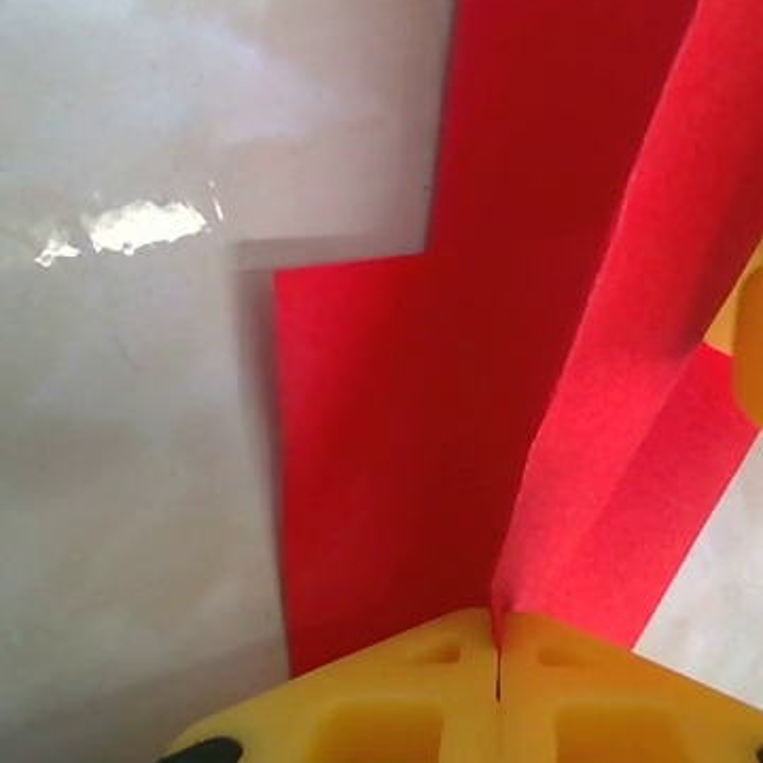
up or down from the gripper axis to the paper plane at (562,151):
up
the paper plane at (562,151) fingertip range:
2 in
